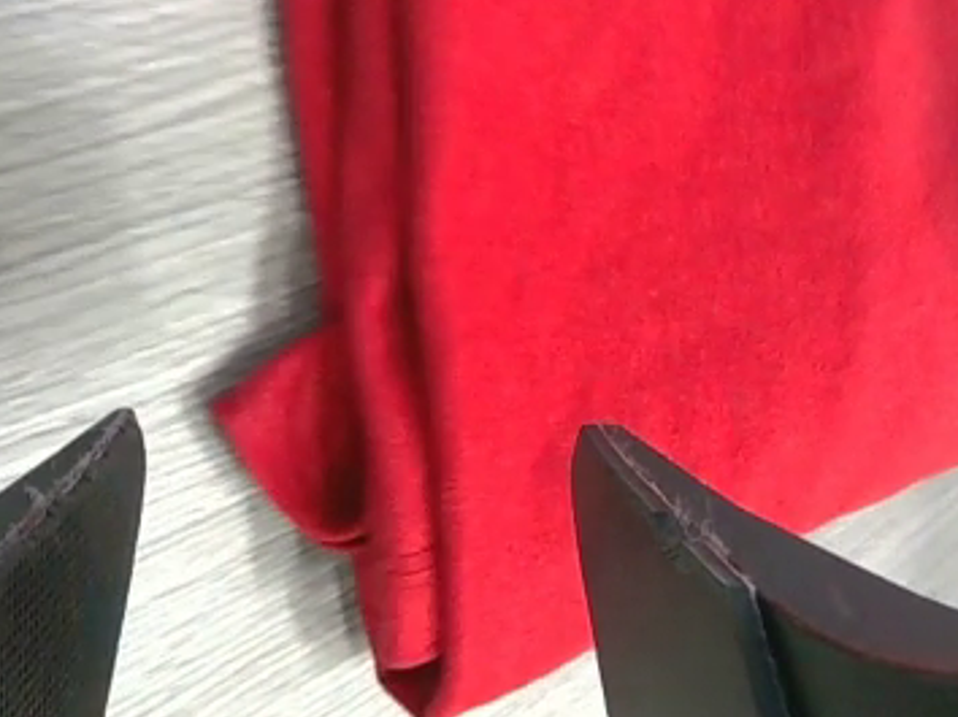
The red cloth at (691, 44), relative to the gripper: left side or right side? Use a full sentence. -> Aligning the TCP with the red cloth at (691, 44) requires a shift to the right.
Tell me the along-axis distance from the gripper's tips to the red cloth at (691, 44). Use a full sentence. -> The along-axis distance from the fingertips to the red cloth at (691, 44) works out to 10.3 cm.
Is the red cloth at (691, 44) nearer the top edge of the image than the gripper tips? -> Yes.
